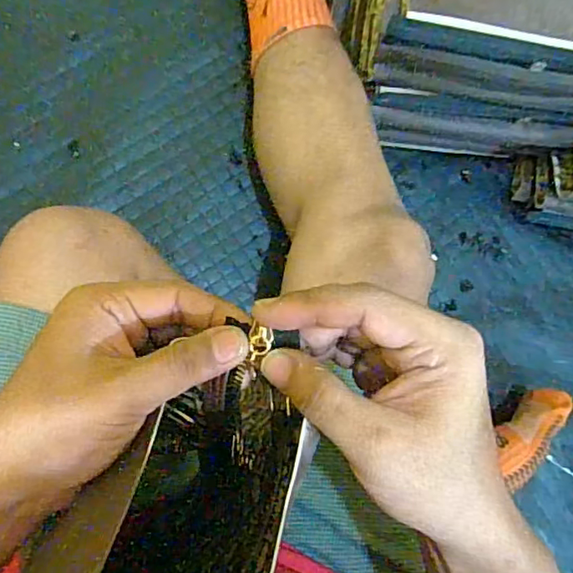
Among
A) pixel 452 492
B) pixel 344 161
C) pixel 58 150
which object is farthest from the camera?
pixel 58 150

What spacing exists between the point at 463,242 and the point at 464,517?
0.46 m

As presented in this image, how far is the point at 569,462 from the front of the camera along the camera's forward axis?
0.63m

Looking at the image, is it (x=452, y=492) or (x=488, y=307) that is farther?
(x=488, y=307)

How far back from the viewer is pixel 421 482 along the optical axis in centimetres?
22.0

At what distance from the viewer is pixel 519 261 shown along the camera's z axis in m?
0.65

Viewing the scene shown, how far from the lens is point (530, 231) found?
25.38 inches

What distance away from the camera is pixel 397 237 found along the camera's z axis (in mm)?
457

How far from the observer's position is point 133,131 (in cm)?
62.3

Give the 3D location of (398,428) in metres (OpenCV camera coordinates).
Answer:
(0.044, 0.057, 0.220)

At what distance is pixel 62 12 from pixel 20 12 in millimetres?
43

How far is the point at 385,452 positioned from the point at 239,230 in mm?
426

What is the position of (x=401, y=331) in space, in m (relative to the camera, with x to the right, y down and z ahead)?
(0.046, 0.019, 0.225)

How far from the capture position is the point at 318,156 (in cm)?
51.2

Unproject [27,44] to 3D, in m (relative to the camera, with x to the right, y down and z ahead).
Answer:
(-0.280, -0.257, 0.611)

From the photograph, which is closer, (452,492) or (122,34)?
(452,492)

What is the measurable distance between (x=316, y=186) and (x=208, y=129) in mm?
188

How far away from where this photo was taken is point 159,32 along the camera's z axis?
65.0 centimetres

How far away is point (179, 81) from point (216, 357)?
0.49m

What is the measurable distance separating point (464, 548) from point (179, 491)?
13.2cm

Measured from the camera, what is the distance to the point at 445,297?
2.088ft

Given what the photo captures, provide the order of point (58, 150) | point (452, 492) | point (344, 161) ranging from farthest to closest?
1. point (58, 150)
2. point (344, 161)
3. point (452, 492)
